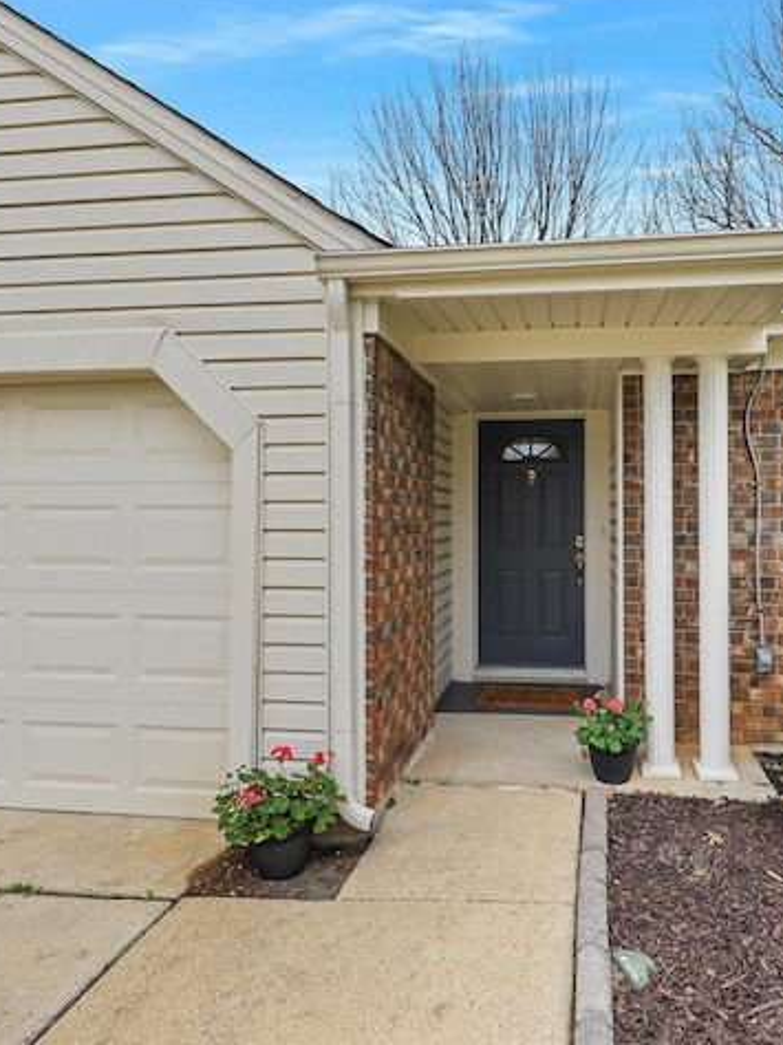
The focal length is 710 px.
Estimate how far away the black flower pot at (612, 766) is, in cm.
354.7
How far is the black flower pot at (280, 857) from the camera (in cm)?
278.1
